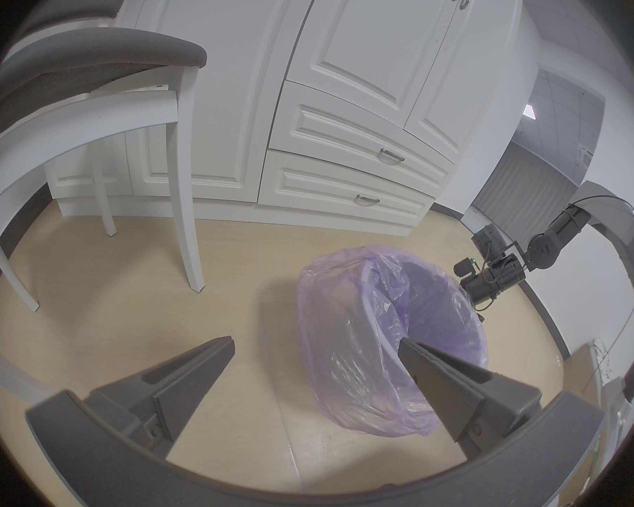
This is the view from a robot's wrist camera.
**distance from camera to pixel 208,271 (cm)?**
Approx. 42.2 centimetres

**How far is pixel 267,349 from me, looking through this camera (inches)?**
Approx. 13.4 inches

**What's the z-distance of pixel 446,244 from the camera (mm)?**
Approx. 1137 millimetres

